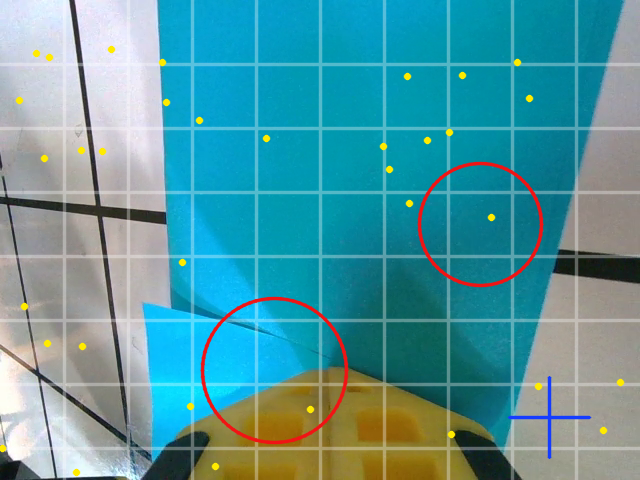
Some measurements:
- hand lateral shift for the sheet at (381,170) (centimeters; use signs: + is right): +1
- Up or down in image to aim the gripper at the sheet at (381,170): up
